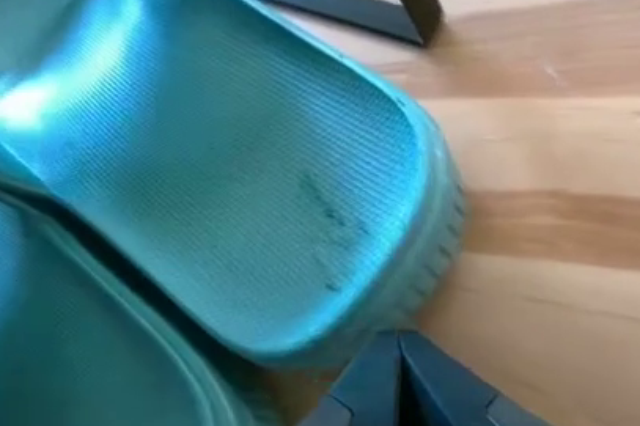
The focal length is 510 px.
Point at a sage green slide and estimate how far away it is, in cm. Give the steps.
Pixel: (131, 98)
Edge pixels: (118, 249), (275, 12)
Apparent size = sqrt((275 - 118)**2 + (249 - 12)**2) = 284 px
Physical size ~ 8.3 cm
Distance = focal length * physical size / apparent size = 510 * 8.3 / 284 = 14.9 cm
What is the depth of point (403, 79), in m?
0.158
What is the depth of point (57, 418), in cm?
15.2
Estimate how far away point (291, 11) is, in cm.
18.7
